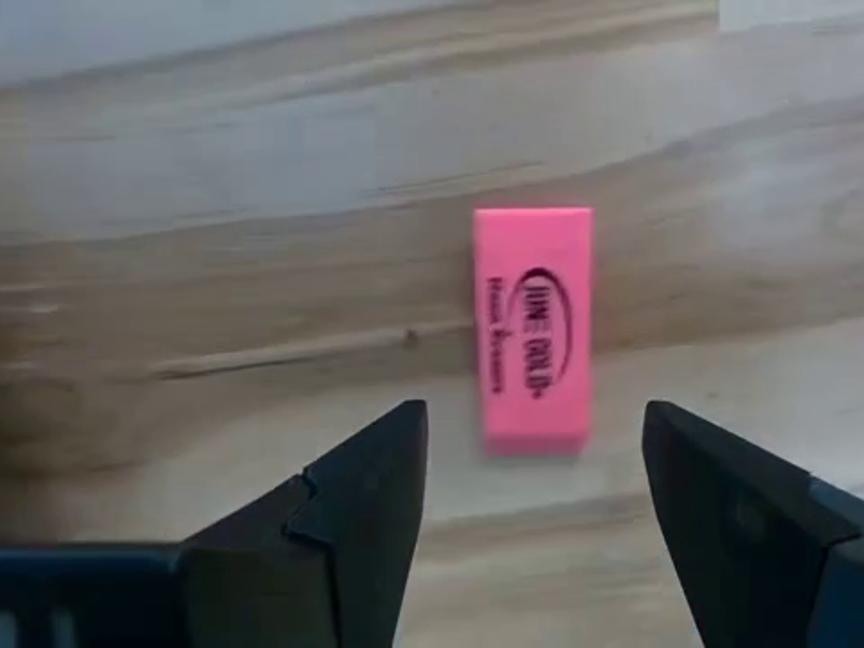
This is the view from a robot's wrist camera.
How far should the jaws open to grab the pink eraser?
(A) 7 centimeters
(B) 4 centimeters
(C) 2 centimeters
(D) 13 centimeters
C
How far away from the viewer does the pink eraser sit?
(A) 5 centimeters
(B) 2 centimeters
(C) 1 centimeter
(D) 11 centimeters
D
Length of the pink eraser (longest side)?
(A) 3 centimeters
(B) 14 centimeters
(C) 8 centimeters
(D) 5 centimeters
D
